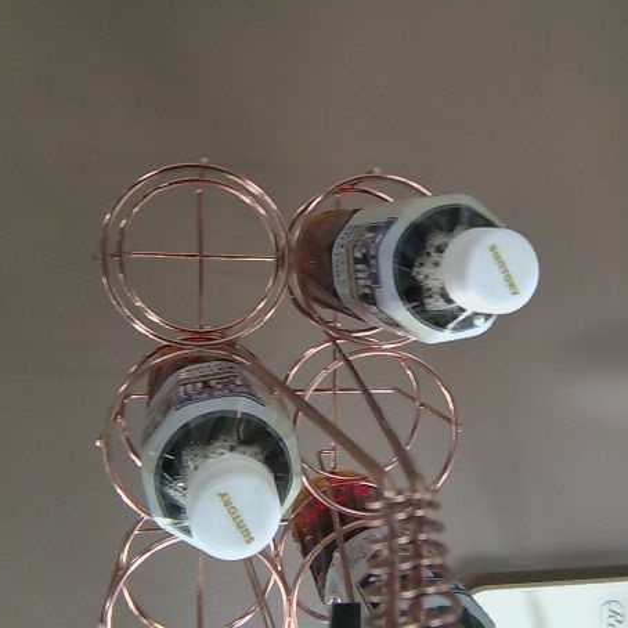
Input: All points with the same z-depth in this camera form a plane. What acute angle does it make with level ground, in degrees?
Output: About 15 deg
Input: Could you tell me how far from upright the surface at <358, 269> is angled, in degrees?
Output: About 9 deg
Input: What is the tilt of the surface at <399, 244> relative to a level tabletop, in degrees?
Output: About 62 deg
